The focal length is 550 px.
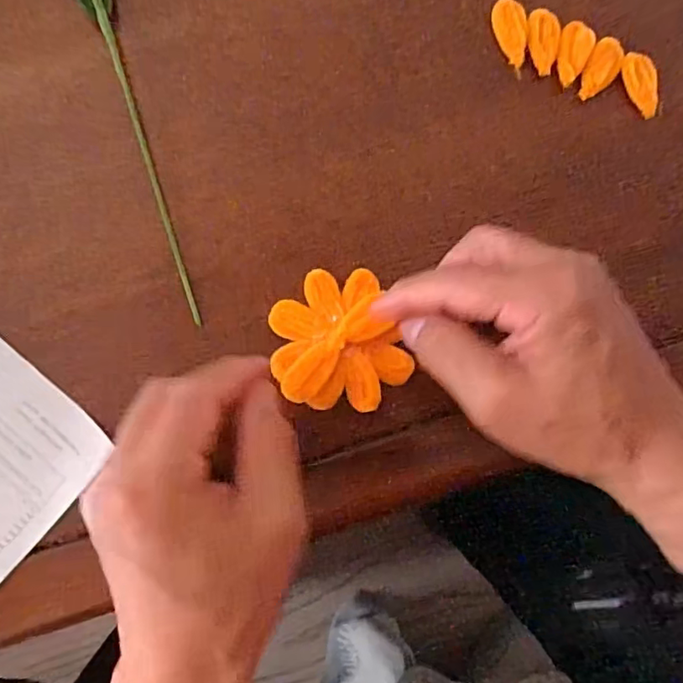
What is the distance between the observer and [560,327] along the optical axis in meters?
0.214

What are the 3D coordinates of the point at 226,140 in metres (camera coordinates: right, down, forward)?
(-0.067, -0.117, 0.323)

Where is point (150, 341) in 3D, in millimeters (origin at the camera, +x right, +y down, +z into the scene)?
(-106, 0, 309)

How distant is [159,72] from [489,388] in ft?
0.849

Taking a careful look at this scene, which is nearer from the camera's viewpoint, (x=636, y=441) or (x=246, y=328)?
(x=636, y=441)

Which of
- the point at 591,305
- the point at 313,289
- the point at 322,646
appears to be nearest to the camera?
the point at 591,305

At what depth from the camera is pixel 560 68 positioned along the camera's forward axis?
1.083 ft

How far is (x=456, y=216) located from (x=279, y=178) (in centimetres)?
10.5

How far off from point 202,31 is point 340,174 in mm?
118

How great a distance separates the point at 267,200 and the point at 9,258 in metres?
0.148

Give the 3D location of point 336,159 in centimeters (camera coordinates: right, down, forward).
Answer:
(-0.3, -10.6, 32.4)

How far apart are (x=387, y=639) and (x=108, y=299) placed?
51.9 cm

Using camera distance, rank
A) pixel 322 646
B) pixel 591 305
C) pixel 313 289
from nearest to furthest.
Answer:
pixel 591 305, pixel 313 289, pixel 322 646

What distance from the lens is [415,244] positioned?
0.322 metres

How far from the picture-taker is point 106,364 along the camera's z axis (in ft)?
1.006

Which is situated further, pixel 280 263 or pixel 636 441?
pixel 280 263

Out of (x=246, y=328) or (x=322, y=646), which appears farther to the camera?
(x=322, y=646)

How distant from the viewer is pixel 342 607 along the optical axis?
740 mm

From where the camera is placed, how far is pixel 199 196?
31.8 centimetres

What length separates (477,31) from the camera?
0.333 meters

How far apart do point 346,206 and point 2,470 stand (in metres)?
0.239

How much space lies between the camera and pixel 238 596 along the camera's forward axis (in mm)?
208

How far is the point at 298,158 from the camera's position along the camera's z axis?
0.324 meters
